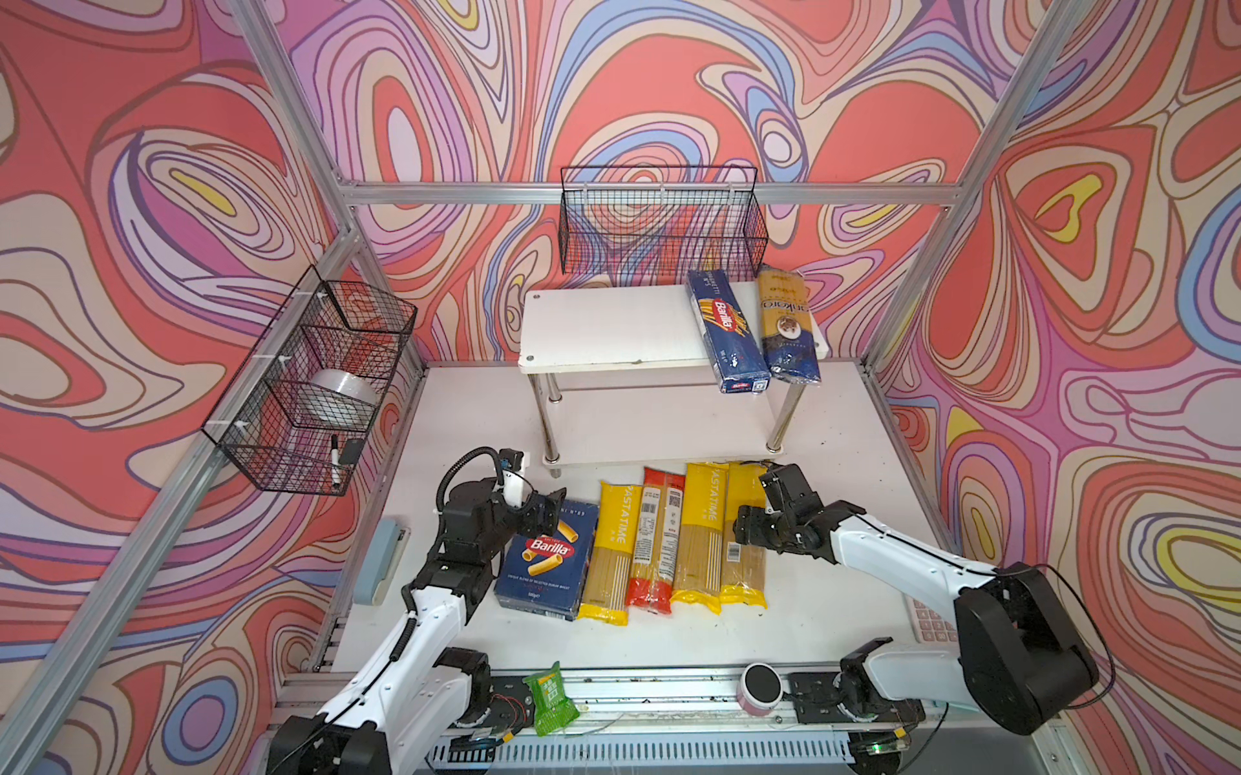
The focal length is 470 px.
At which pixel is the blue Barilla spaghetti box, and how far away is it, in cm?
(735, 354), 75.0 cm
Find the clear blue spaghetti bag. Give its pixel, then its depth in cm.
(789, 343), 73.8 cm
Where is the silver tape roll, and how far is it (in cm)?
(339, 396), 70.7 cm
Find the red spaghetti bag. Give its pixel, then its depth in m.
(651, 580), 0.840 m
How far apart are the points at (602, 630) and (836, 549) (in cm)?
42.3
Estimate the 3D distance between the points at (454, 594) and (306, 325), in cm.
51.6
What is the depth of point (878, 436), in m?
1.10
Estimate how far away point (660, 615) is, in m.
0.82
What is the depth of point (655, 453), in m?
0.98
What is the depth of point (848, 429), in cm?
111.4
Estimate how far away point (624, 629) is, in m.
0.82
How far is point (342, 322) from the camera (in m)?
0.90
